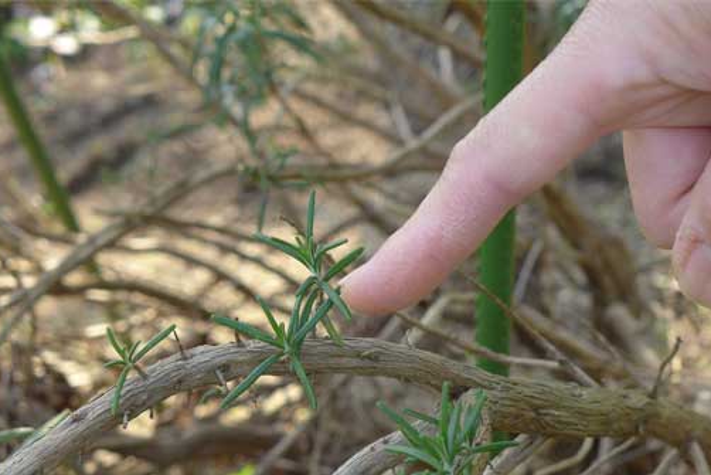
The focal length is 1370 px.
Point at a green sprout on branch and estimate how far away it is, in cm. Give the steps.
Pixel: (303, 308)
Endpoints: (224, 407), (312, 192)
Size in pixels = √((312 − 224)² + (407 − 192)²) = 232 px
Real size ≈ 4.6 cm
Distance from the camera = focal length × real size ÷ size in pixels = 1370 × 4.6 ÷ 232 = 27.2 cm
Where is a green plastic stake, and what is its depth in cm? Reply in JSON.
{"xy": [21, 119], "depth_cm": 63.9}
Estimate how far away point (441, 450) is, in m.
0.258
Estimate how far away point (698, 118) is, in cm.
30.7
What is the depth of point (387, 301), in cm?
30.7
